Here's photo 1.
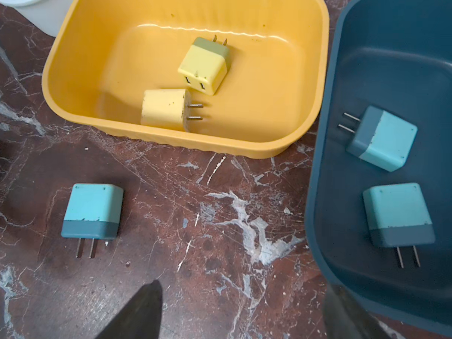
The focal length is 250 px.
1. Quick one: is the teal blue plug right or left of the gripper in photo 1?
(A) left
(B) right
A
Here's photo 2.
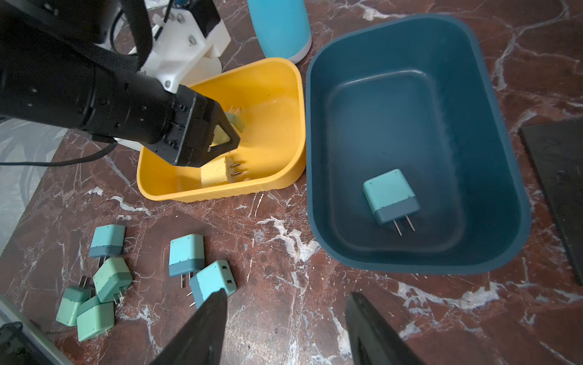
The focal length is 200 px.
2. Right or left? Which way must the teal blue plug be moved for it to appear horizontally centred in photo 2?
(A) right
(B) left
B
